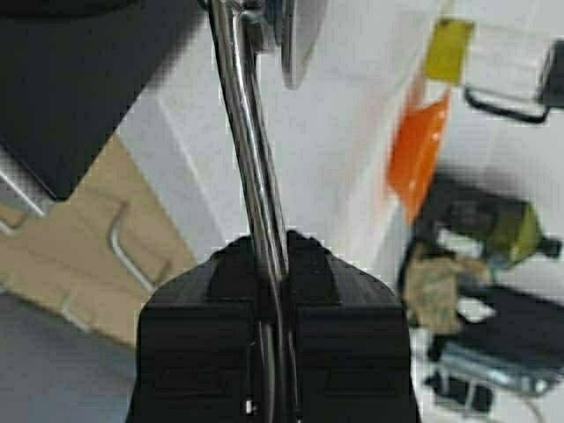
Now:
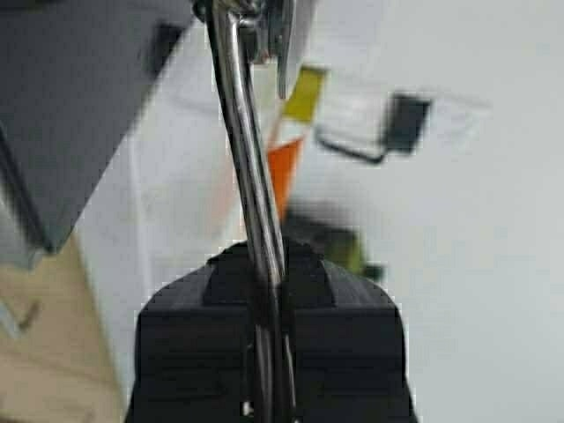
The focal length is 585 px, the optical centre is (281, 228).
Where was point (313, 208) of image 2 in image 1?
[477, 175]
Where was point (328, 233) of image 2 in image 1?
[493, 203]
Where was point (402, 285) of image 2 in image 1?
out of view
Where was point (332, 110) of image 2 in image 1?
[480, 66]
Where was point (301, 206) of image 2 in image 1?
[465, 174]
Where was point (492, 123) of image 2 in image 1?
out of view
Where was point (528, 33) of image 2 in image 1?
out of view
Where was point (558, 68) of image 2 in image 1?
out of view
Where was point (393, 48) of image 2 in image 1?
out of view
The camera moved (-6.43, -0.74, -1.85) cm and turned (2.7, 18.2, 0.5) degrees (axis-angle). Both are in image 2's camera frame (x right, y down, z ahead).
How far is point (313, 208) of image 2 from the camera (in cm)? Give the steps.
Match in image 1: (477, 175)
Lens distortion: small
With the camera's turn undone = (477, 175) rotated by (-2.7, -18.2, -0.5) degrees = (284, 204)
Parallax in x = 284 - 313 = -29 px
Pixels from centre = 284 - 281 = 3 px
Depth = (focal length · move right - pixels from centre · move ahead) / parallax = (585 · (-6.43) - 3 · (-1.85)) / (-29) = (-3761.55 - (-5.55)) / (-29) = -3756 / (-29) = 129.5 cm
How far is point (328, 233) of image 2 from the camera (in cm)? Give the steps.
Match in image 1: (493, 203)
Lens distortion: small
With the camera's turn undone = (493, 203) rotated by (-2.7, -18.2, -0.5) degrees = (298, 231)
Parallax in x = 298 - 328 = -30 px
Pixels from centre = 298 - 281 = 17 px
Depth = (focal length · move right - pixels from centre · move ahead) / parallax = (585 · (-6.43) - 17 · (-1.85)) / (-30) = (-3761.55 - (-31.45)) / (-30) = -3730.1 / (-30) = 124.3 cm
